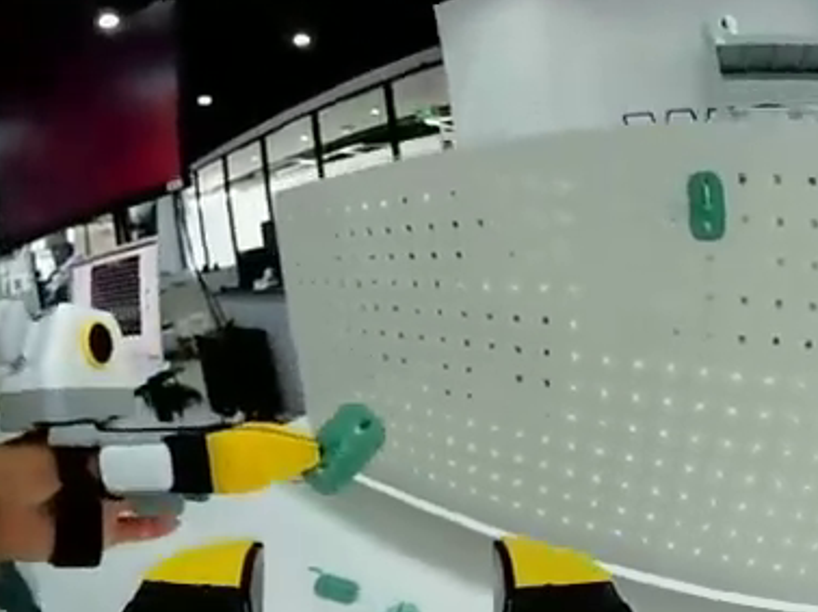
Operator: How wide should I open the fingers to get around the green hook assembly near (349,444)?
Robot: 27 mm
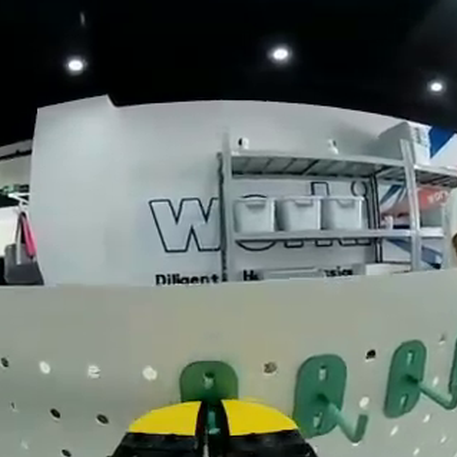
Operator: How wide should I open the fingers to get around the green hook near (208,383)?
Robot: 25 mm
